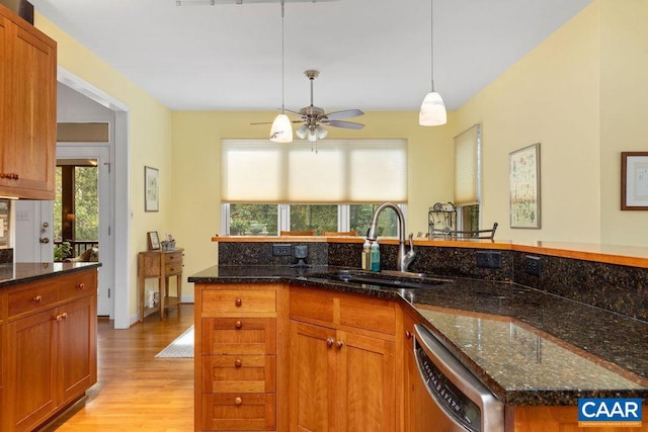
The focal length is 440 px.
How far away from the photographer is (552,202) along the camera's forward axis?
3.54m

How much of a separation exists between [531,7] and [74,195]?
4958mm

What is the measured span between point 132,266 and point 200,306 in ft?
9.82

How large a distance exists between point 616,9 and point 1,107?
3853mm

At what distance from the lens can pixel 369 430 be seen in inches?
72.1

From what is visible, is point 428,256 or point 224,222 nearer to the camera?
point 428,256

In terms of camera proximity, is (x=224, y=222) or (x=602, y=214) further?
(x=224, y=222)

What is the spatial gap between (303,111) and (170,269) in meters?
2.54

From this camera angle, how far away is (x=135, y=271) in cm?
487

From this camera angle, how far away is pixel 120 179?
4.67 meters

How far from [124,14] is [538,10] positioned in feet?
9.90

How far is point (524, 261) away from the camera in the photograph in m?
1.89

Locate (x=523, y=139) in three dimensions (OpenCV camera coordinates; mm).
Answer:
(1856, -714, 4047)

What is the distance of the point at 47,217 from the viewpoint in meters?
4.66

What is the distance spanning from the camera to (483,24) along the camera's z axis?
3.38 meters

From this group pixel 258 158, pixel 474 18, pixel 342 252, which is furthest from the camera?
pixel 258 158

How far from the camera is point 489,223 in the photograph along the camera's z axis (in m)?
4.93

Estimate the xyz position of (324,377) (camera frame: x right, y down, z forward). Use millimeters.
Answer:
(2, 746, 2008)

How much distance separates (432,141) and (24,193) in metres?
4.82

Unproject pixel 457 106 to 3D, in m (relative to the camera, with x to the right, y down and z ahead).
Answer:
(1.77, -1.45, 5.80)

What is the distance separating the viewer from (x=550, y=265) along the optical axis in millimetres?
1701

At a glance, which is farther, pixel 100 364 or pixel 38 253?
pixel 38 253

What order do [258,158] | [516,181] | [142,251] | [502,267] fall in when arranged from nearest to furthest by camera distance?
[502,267] < [516,181] < [142,251] < [258,158]
